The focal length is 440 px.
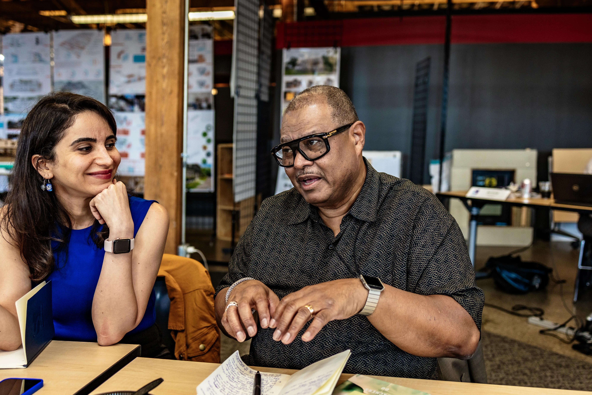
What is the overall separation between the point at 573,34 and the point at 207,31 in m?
5.43

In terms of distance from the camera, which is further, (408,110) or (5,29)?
(5,29)

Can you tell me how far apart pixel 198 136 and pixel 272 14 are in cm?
195

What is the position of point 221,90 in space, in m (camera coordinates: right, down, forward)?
(-1.25, -1.78, 7.40)

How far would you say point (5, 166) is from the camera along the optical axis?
4629 mm

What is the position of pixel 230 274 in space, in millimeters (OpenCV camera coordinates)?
(-234, 278, 1590)

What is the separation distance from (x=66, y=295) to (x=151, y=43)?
77.4 inches

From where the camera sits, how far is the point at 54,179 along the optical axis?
1.65 metres

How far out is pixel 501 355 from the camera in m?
3.00

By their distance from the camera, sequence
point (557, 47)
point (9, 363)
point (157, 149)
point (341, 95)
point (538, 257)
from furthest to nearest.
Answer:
1. point (557, 47)
2. point (538, 257)
3. point (157, 149)
4. point (341, 95)
5. point (9, 363)

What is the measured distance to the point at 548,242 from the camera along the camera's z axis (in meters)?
6.82

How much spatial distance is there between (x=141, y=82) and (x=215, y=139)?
189 centimetres

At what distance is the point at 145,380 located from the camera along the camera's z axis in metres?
1.06

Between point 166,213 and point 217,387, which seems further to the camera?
point 166,213

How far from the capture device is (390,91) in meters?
7.13

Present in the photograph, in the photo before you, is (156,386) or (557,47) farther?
(557,47)

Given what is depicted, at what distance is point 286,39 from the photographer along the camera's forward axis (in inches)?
275

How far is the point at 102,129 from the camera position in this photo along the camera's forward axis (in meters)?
1.62

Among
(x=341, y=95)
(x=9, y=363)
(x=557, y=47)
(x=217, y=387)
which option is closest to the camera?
(x=217, y=387)

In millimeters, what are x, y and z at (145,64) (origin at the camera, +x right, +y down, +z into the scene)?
(-2004, -1763, 5887)

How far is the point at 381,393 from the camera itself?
943mm

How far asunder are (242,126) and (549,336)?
336cm

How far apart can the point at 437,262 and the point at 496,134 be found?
21.0 ft
